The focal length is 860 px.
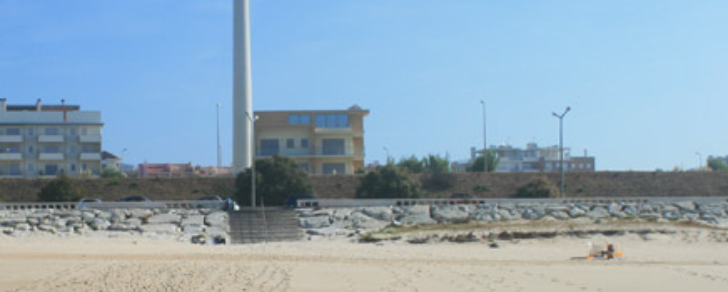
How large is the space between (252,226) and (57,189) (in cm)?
2023

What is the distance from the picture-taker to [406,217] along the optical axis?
3738 centimetres

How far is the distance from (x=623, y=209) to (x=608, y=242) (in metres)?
17.3

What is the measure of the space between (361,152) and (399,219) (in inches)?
1660

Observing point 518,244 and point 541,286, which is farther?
point 518,244

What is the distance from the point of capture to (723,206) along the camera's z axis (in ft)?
148

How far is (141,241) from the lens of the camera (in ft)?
95.9

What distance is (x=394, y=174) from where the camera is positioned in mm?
50786

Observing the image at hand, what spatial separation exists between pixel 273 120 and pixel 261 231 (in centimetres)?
4353

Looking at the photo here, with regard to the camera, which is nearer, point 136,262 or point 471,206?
point 136,262

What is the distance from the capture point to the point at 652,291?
16173mm

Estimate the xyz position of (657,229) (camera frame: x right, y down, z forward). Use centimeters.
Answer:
(964, 283, 3034)

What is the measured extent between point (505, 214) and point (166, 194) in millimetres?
26665

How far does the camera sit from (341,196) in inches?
2291

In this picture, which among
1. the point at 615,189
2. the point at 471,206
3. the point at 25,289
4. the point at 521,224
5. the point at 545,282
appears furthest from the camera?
the point at 615,189

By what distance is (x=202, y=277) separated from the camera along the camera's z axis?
55.5 ft

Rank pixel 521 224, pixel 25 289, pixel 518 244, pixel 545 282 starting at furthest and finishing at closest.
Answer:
pixel 521 224, pixel 518 244, pixel 545 282, pixel 25 289

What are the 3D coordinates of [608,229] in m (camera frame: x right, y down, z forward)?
(8.05, 2.83, 30.14)

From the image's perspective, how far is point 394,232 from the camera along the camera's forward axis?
31134 mm

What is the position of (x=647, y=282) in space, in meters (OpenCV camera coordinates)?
(5.39, 2.67, 17.46)

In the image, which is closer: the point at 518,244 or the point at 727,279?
the point at 727,279

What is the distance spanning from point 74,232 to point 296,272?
16215 mm

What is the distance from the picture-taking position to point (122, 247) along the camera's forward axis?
26.0 metres
